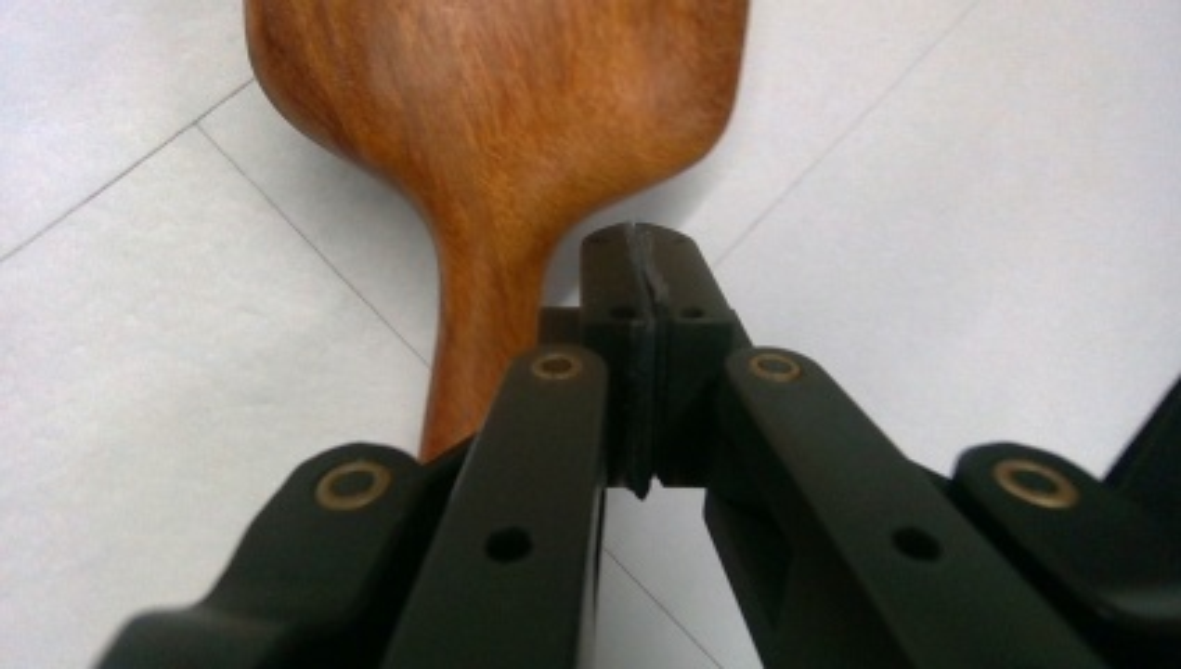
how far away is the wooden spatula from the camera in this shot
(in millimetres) 94
